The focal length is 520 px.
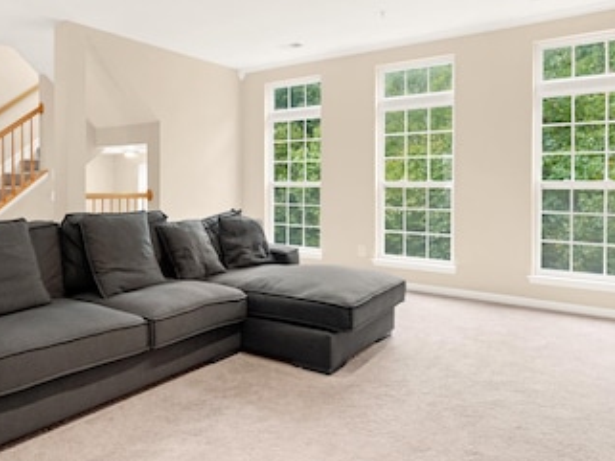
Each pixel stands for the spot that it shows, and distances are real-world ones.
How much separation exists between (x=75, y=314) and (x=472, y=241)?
160 inches

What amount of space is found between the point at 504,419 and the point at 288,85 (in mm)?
4815

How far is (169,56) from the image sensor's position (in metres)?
5.63

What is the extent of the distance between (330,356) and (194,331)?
81 cm

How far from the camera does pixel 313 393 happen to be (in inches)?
116

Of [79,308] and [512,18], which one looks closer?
[79,308]

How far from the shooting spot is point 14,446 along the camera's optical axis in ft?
6.97

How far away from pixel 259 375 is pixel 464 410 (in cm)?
110

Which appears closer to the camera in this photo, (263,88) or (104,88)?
(104,88)

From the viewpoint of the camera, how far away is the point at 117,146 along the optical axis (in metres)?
5.72

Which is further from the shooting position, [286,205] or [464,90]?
[286,205]

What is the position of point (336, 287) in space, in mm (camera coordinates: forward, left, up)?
(3429, -150, -355)

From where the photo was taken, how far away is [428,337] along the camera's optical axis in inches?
163

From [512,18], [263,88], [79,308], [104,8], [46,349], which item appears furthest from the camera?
[263,88]

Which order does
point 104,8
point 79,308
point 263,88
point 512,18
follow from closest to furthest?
point 79,308
point 104,8
point 512,18
point 263,88

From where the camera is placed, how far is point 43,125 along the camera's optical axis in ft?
19.4

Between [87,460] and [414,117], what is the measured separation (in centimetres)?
475

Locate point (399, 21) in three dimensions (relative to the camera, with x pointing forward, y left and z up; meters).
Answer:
(5.01, -0.83, 1.98)

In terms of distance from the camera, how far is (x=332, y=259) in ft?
20.6

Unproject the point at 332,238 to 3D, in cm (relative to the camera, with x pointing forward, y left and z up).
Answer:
(626, -24, -7)

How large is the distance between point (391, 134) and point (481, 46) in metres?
1.23

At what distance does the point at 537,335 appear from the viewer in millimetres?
4348

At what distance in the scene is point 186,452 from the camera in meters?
2.21
